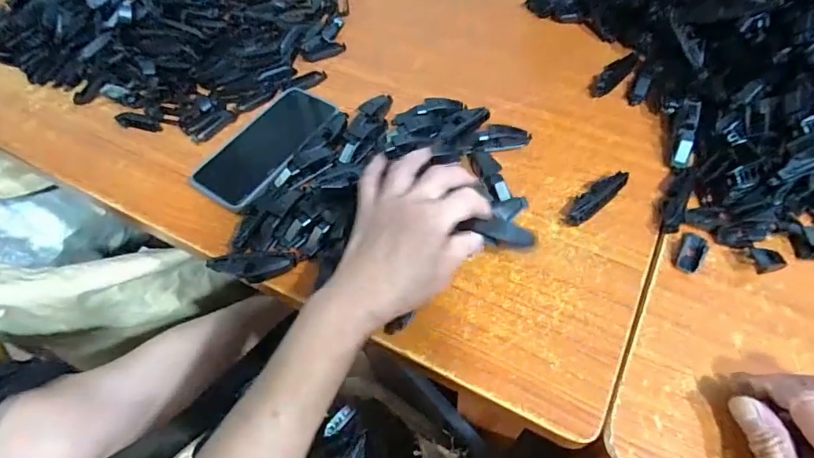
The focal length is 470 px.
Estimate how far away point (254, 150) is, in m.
0.496
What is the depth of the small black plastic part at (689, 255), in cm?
39.9
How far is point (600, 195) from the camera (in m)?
0.429
